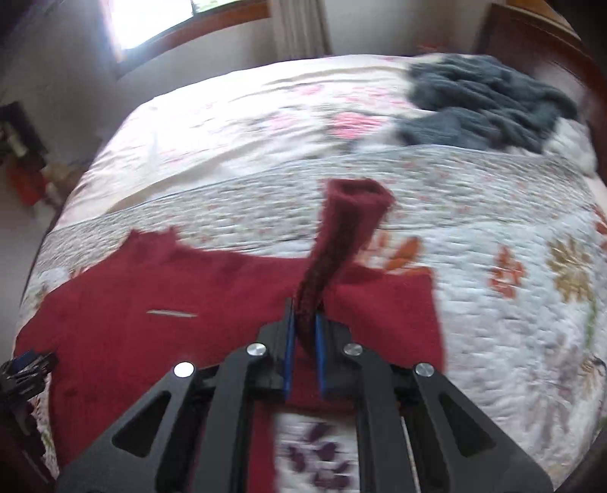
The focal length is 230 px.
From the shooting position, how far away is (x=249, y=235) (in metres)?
0.335

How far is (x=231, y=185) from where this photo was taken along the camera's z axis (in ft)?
1.317

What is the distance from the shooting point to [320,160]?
1.235 ft

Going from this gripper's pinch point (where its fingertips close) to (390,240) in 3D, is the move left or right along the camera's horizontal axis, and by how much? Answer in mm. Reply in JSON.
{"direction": "right", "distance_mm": 104}

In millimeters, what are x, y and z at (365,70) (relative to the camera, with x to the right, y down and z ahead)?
(225, -663, 655)

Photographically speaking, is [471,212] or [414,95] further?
[414,95]

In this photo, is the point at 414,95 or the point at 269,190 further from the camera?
the point at 414,95

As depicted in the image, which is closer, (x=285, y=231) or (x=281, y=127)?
(x=285, y=231)

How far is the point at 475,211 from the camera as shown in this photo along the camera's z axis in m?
0.266

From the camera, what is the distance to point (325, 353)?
7.9cm

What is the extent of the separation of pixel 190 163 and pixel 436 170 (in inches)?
20.15

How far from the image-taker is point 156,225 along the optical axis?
0.378 m

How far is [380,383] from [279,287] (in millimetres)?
200

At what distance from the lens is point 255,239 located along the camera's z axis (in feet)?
1.071

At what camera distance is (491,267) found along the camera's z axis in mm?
221

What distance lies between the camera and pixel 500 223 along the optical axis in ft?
0.812

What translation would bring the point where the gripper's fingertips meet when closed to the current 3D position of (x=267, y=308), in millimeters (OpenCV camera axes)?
(-40, 26, 109)

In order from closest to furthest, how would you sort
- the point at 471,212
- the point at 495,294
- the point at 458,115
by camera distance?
the point at 495,294
the point at 471,212
the point at 458,115

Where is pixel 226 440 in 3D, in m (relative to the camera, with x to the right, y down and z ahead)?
(-0.019, 0.047, 0.041)

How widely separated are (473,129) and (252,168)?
47.8 cm

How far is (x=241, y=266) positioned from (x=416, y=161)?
0.311m

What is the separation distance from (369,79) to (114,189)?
0.889 m

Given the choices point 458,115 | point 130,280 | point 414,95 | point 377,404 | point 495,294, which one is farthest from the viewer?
point 414,95

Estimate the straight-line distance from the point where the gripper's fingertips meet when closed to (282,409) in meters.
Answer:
0.123

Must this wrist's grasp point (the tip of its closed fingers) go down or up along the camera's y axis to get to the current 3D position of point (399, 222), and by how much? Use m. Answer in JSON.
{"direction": "up", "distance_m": 0.071}

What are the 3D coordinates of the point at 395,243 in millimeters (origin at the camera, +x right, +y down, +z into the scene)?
(110, -7, 270)

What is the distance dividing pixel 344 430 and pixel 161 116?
113.1cm
